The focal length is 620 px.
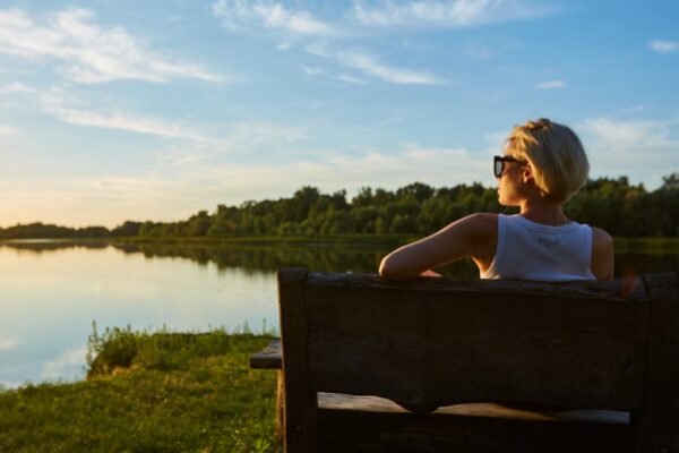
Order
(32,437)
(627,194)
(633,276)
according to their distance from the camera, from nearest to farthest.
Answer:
(633,276), (32,437), (627,194)

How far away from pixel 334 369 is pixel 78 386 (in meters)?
7.40

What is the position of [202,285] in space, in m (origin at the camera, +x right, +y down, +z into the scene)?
(-7.01, 3.03, 31.86)

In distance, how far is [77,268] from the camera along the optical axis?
159 ft

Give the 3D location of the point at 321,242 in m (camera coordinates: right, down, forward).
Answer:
(-2.20, 2.06, 78.31)

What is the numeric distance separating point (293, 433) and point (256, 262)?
5063 cm

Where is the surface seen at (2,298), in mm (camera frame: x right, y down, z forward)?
(-14943, 3189, 27719)

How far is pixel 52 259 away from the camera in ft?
216

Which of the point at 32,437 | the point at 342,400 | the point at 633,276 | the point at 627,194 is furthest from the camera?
the point at 627,194

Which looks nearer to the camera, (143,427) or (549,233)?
(549,233)

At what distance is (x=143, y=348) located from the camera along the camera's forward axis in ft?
36.6

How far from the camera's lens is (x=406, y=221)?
225 feet

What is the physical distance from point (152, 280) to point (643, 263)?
3027cm

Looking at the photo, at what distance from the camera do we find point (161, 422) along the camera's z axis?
6.41m

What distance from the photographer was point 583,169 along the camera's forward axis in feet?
7.71

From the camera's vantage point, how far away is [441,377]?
1903 millimetres

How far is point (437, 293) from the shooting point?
187cm

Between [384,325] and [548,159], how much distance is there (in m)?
0.93

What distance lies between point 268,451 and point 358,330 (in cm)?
352

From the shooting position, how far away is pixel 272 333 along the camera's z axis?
13.4m

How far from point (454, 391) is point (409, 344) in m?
0.20

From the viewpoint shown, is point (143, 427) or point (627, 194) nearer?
point (143, 427)
